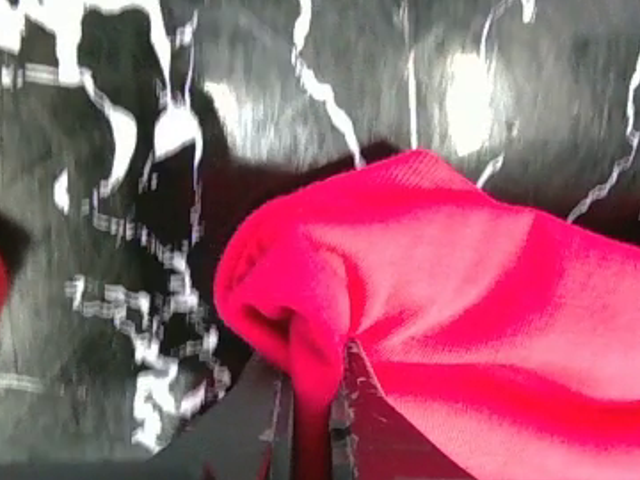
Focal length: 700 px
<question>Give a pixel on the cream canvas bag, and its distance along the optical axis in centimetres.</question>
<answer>can't see any cream canvas bag</answer>
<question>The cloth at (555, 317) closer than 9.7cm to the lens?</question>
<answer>no</answer>
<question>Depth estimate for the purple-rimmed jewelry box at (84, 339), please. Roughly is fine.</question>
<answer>purple-rimmed jewelry box not found</answer>
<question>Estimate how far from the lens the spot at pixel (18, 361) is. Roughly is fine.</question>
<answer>~14cm</answer>
